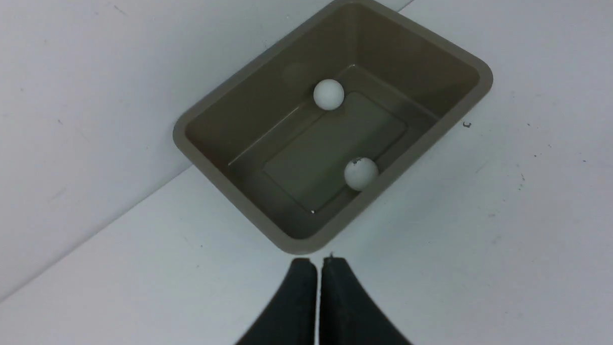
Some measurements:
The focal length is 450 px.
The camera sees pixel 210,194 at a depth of 21.8 inches.
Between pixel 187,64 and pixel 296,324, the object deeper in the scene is pixel 187,64.
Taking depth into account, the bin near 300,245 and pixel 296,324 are 13.0 inches apart.
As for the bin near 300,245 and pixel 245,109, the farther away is pixel 245,109.
